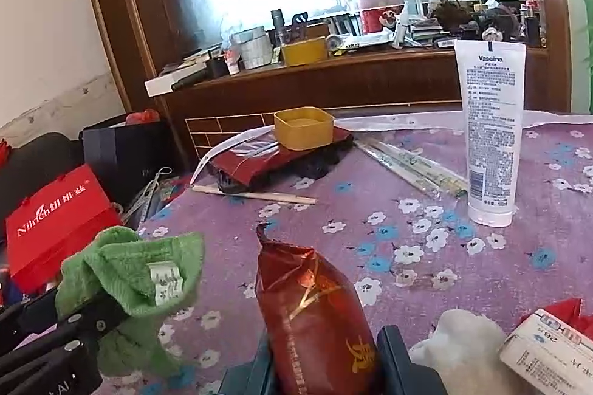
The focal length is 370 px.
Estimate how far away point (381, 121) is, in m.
0.55
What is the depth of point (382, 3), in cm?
80.2
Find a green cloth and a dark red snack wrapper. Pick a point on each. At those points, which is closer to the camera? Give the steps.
Green cloth: pixel (135, 268), depth ~ 15.4 cm
Dark red snack wrapper: pixel (311, 304), depth ~ 10.0 cm
Comparison: 10.0 < 15.4
Closer: dark red snack wrapper
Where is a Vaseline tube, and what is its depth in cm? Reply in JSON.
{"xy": [490, 122], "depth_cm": 26.9}
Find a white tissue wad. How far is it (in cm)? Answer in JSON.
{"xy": [475, 365], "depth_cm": 15.4}
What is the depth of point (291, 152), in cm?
43.8
